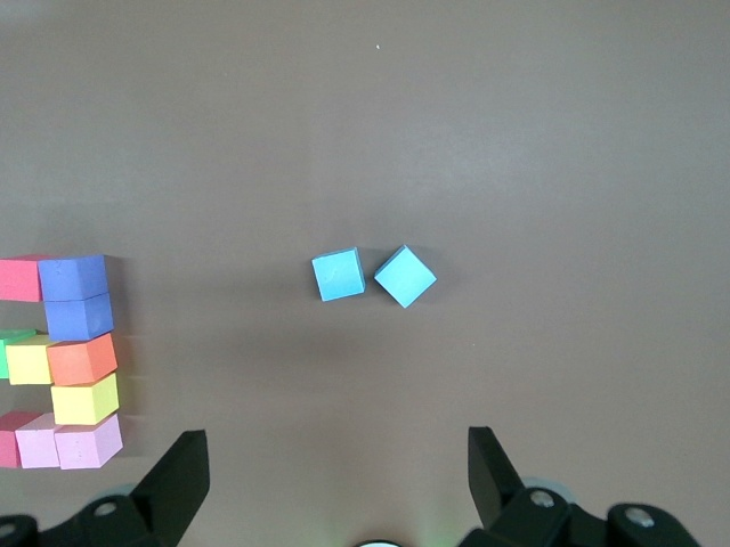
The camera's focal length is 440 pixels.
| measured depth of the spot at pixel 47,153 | 65.9 centimetres |
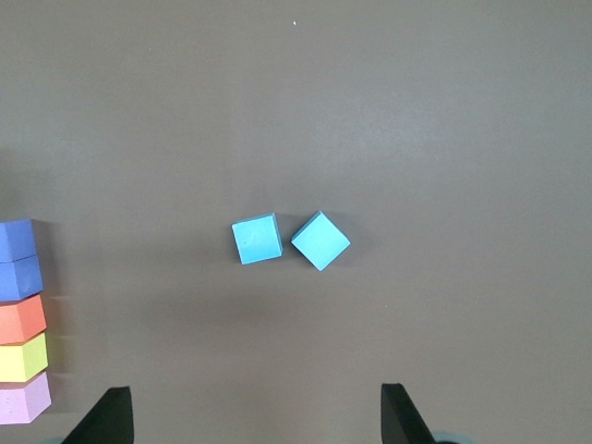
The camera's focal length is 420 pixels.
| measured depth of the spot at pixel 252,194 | 65.6 centimetres |
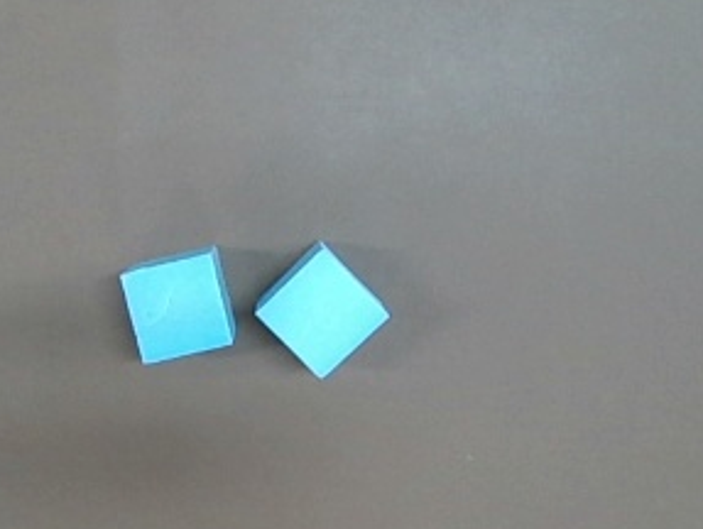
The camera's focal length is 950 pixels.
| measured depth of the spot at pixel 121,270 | 64.4 centimetres |
